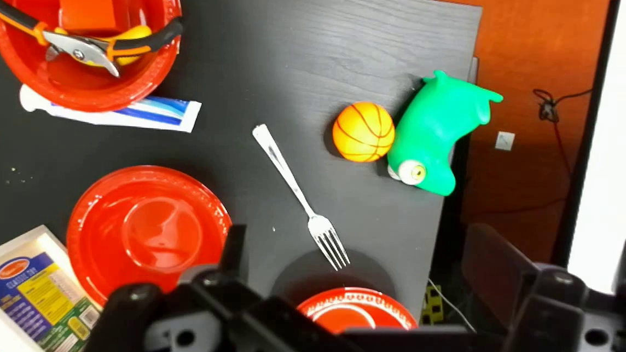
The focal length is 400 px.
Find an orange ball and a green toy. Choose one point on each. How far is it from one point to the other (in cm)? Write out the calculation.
Orange ball: pixel (364, 131), depth ≈ 39.9 cm
Green toy: pixel (438, 132), depth ≈ 40.5 cm
Offset across the image ≈ 7.6 cm
Depth offset = 40.5 − 39.9 = 0.6 cm
Distance = √(offset across the image² + depth offset²) = √(7.6² + 0.6²) = 7.6 cm
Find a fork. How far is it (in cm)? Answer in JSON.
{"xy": [301, 197], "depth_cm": 46.9}
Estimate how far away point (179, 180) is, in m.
0.41
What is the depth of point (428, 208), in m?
0.48
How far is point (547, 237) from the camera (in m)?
1.32
